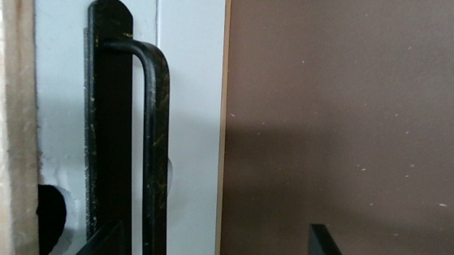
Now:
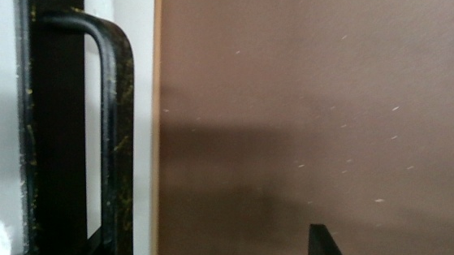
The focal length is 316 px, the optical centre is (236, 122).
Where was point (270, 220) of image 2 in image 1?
[331, 220]
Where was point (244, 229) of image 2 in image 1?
[305, 227]
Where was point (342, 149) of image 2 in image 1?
[404, 155]
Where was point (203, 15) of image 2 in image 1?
[270, 26]
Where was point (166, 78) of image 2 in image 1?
[232, 85]
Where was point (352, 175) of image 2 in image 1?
[414, 180]
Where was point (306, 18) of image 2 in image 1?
[371, 30]
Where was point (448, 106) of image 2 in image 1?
out of view
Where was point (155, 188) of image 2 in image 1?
[220, 186]
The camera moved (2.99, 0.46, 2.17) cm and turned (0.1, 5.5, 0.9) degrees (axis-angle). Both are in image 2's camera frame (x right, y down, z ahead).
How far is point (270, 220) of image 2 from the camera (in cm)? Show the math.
Match in image 1: (331, 220)
Lens distortion: small
With the camera's turn undone = (331, 220) rotated by (-0.1, -5.5, -0.9) degrees = (300, 217)
Parallax in x = 300 - 270 = 30 px
Pixels from centre = 300 - 236 = 64 px
Depth = (focal length * move right - pixels from centre * move ahead) / parallax = (316 * 2.99 - 64 * 2.17) / 30 = (944.84 - 138.88) / 30 = 805.96 / 30 = 26.9 cm
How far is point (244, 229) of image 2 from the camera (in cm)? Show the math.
Match in image 1: (305, 227)
Lens distortion: small
With the camera's turn undone = (305, 227) rotated by (-0.1, -5.5, -0.9) degrees = (275, 225)
Parallax in x = 275 - 244 = 31 px
Pixels from centre = 275 - 236 = 39 px
Depth = (focal length * move right - pixels from centre * move ahead) / parallax = (316 * 2.99 - 39 * 2.17) / 31 = (944.84 - 84.63) / 31 = 860.21 / 31 = 27.7 cm
